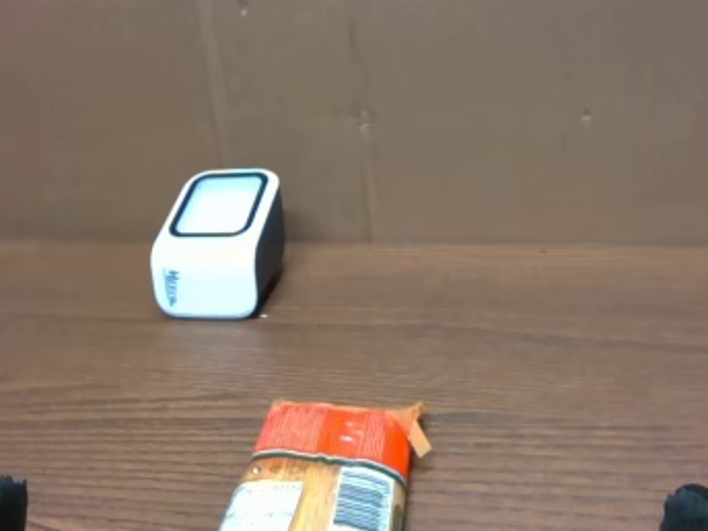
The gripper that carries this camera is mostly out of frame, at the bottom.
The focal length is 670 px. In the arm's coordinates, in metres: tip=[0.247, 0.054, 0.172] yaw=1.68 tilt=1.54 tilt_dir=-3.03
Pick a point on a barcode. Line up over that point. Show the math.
Barcode: pixel (355, 501)
Where the gripper would land: below the image
Gap right in the image ≈ -0.011 m
Gap up in the image ≈ 0.161 m
Image right, in the arm's axes = (cos(yaw), sin(yaw)) = (cos(1.68), sin(1.68)) = (-0.109, 0.994)
Image up, in the arm's axes = (-sin(yaw), cos(yaw)) = (-0.994, -0.109)
Move = gap right × image right + gap up × image up = -0.011 × (-0.109, 0.994) + 0.161 × (-0.994, -0.109) = (-0.159, -0.028) m
New position = tip + move = (0.247, 0.054) + (-0.159, -0.028) = (0.088, 0.026) m
Length of the move = √((-0.159)² + (-0.028)²) = 0.161 m
Lined up to begin with (within 0.02 m)? 0.161 ≥ 0.02, so no
